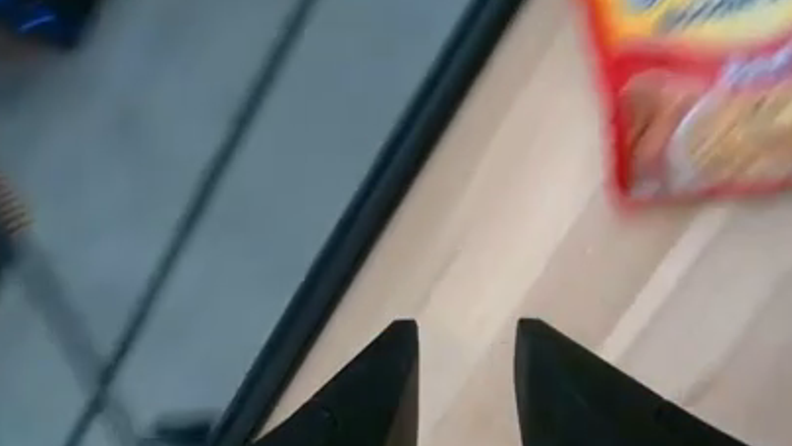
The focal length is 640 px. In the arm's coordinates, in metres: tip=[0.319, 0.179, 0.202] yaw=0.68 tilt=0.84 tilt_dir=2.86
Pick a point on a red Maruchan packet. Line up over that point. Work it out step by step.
Red Maruchan packet: at (789, 26)
Where the gripper would land: (689, 398)
Offset right in the image ≈ 0.063 m
Offset up in the image ≈ 0.133 m
Image right, in the arm's axes = (cos(yaw), sin(yaw)) = (cos(0.68), sin(0.68)) = (0.778, 0.629)
Image up, in the arm's axes = (-sin(yaw), cos(yaw)) = (-0.629, 0.778)
Move = offset right * image right + offset up * image up = 0.063 * (0.778, 0.629) + 0.133 * (-0.629, 0.778) = (-0.035, 0.143) m
Goal = tip + move = (0.319, 0.179) + (-0.035, 0.143) = (0.284, 0.322) m
Distance to move = sqrt((-0.035)^2 + 0.143^2) = 0.147 m
Lined up before the move (within 0.02 m)? 0.147 >= 0.02, so no
